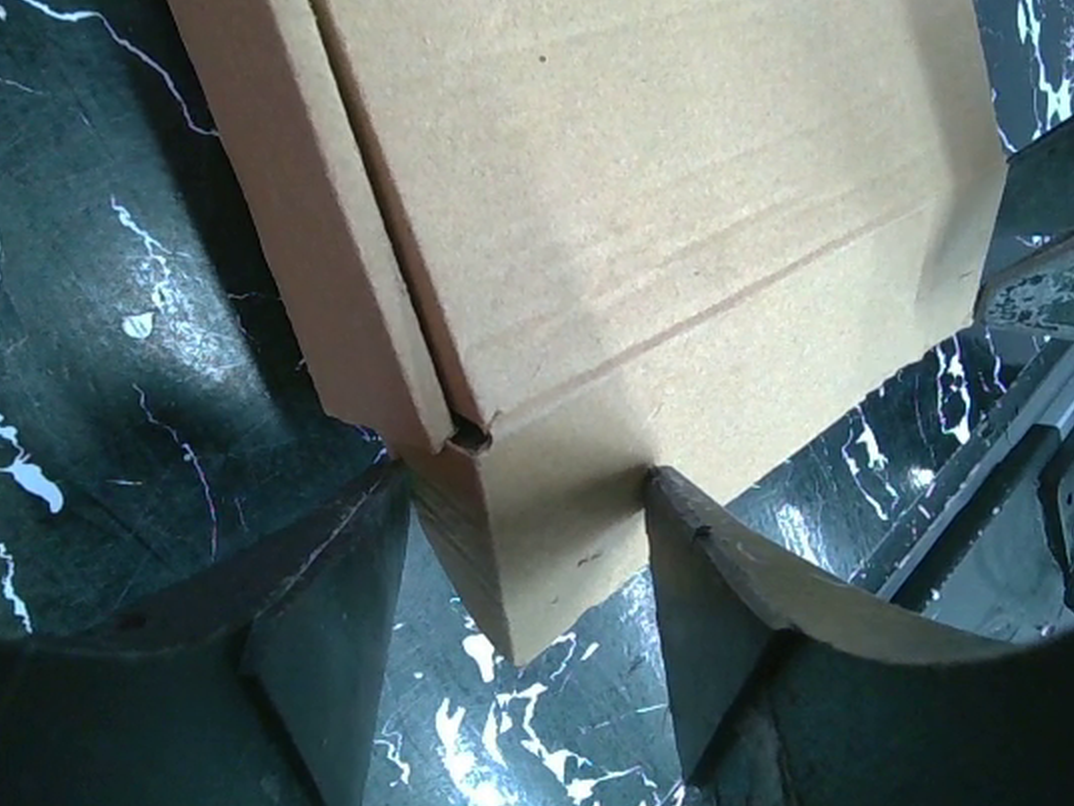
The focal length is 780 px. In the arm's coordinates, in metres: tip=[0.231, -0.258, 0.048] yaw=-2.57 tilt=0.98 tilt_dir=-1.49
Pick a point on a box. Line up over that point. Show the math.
Box: pixel (621, 181)
Where the gripper would land: (522, 484)
Offset right in the picture ≈ 0.005 m
Offset up in the picture ≈ 0.055 m
Picture right, in the arm's axes = (cos(yaw), sin(yaw)) = (cos(-2.57), sin(-2.57)) = (-0.841, -0.541)
Picture up, in the arm's axes = (-sin(yaw), cos(yaw)) = (0.541, -0.841)
Move = offset right * picture right + offset up * picture up = 0.005 * (-0.841, -0.541) + 0.055 * (0.541, -0.841) = (0.026, -0.049) m
New position = tip + move = (0.231, -0.258) + (0.026, -0.049) = (0.257, -0.307) m
Distance to move = sqrt(0.026^2 + (-0.049)^2) = 0.055 m
Lined up to begin with (within 0.02 m)? 0.055 >= 0.02, so no
